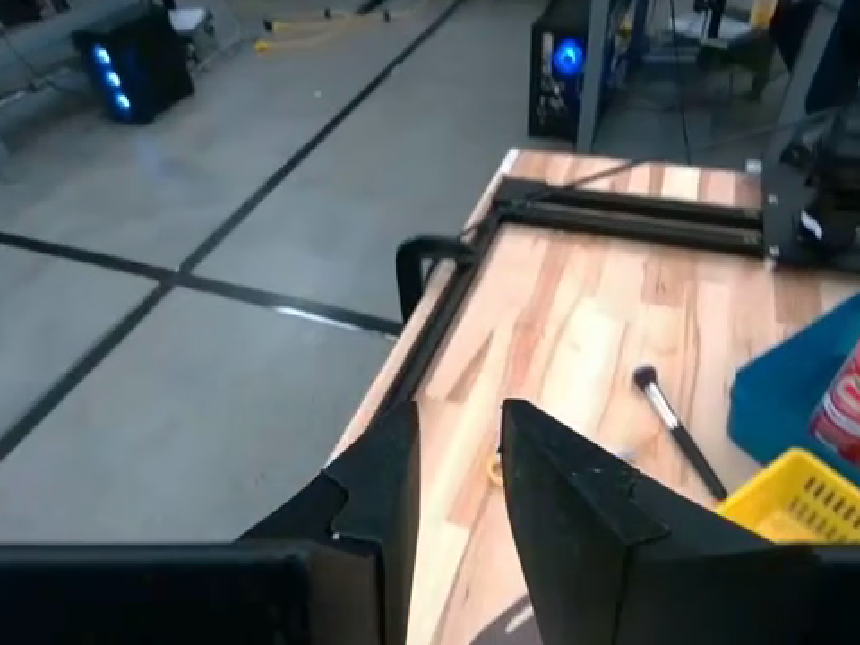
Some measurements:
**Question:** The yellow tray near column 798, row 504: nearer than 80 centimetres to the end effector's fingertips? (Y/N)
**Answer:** Y.

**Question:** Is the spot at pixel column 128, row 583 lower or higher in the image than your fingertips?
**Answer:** Lower.

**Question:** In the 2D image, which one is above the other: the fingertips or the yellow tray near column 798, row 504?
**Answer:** The fingertips.

